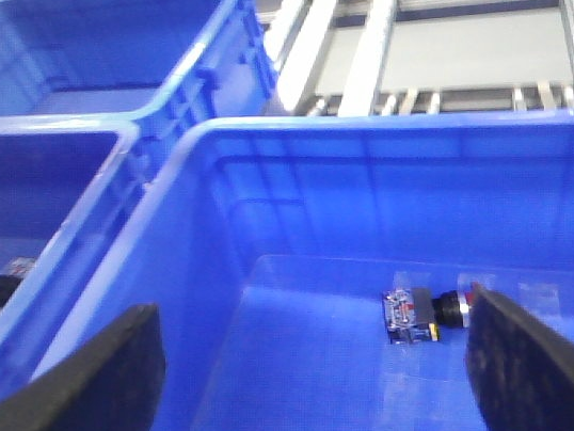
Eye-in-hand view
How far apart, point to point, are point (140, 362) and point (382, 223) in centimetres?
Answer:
36.6 cm
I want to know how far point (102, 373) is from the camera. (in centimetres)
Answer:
8.9 cm
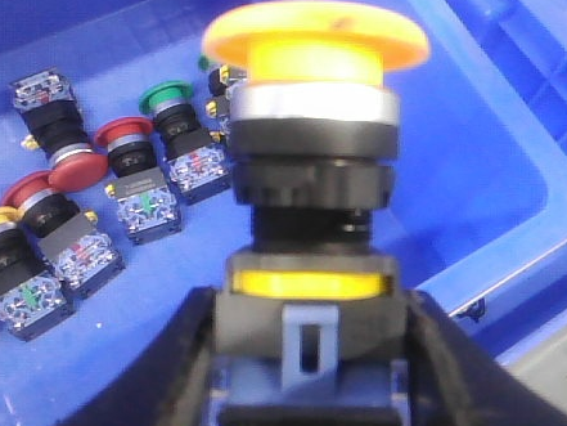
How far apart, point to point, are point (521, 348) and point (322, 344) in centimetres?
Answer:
79.5 cm
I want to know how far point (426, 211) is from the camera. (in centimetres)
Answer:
39.2 cm
